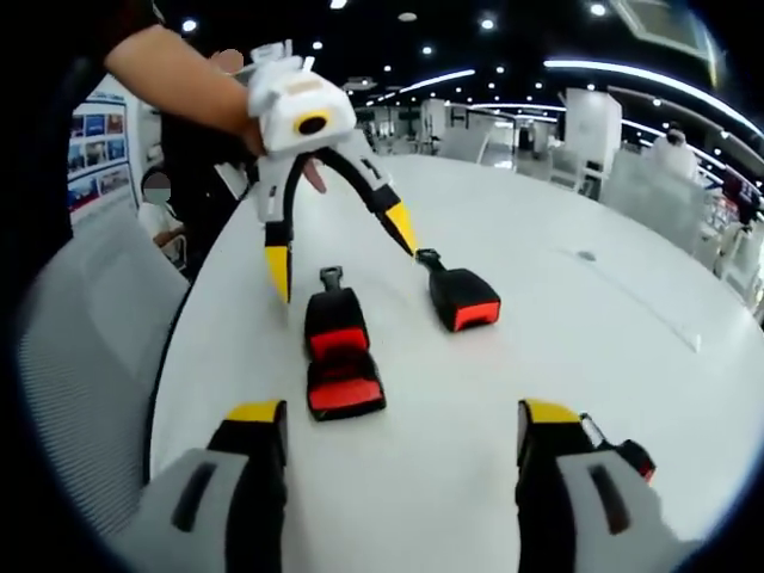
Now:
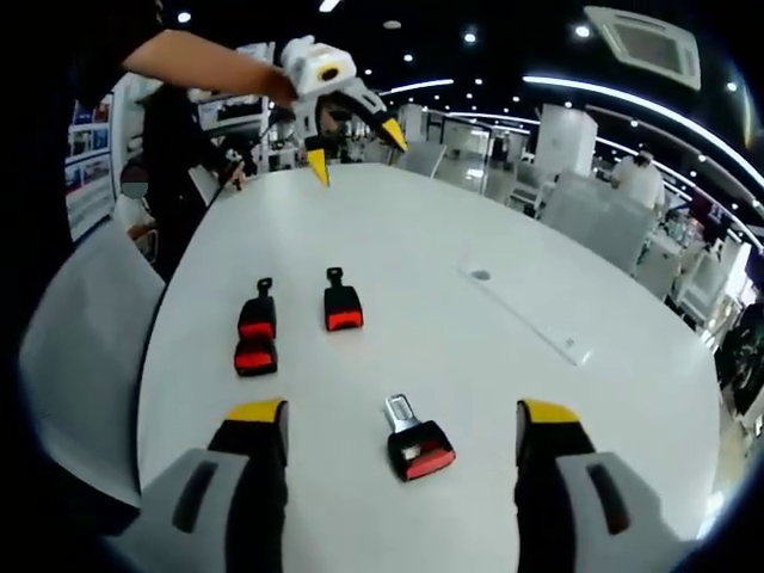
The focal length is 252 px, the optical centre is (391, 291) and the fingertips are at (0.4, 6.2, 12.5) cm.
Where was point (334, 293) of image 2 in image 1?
[451, 279]
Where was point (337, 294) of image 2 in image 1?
[457, 281]
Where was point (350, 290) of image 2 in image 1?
[470, 275]
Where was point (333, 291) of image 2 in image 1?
[444, 275]
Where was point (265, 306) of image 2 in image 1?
[344, 300]
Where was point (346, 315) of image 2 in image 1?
[479, 308]
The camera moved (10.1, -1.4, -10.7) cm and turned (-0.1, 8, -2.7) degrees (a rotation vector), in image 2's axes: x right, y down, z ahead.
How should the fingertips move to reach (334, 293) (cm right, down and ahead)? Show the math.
In image 1: (451, 279)
Lens distortion: small
Corrected for the turn = (451, 279) rotated by (0.1, -8, 2.7) degrees = (415, 281)
Parallax in x = 415 - 334 = 81 px
Pixels from centre = 415 - 391 = 24 px
Depth = (focal length · move right - pixels from centre · move ahead) / parallax = (252 · 10.1 - 24 · (-10.7)) / 81 = (2545.2 - (-256.8)) / 81 = 2802 / 81 = 34.6 cm
Right of the camera = (x - centre x) · depth / focal length = (334 - 391) · 34.6 / 252 = -7.8 cm
Down from the camera = (y - centre y) · depth / focal length = (293 - 291) · 34.6 / 252 = 0.3 cm
From the fingertips = (right, down, depth) - fingertips = (-7.8, 0.3, 34.6) - (0.4, 6.2, 12.5) = (-8.2, -5.9, 22.1) cm
Between the fingers? no
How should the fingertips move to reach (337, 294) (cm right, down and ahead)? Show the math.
In image 1: (457, 281)
Lens distortion: small
Corrected for the turn = (457, 281) rotated by (0.1, -8, 2.7) degrees = (421, 283)
Parallax in x = 421 - 337 = 84 px
Pixels from centre = 421 - 391 = 30 px
Depth = (focal length · move right - pixels from centre · move ahead) / parallax = (252 · 10.1 - 30 · (-10.7)) / 84 = (2545.2 - (-321)) / 84 = 2866.2 / 84 = 34.1 cm
Right of the camera ≈ -7.5 cm
Down from the camera ≈ 0.4 cm
From the fingertips = (right, down, depth) - fingertips = (-7.5, 0.4, 34.1) - (0.4, 6.2, 12.5) = (-7.9, -5.8, 21.6) cm
Between the fingers? no
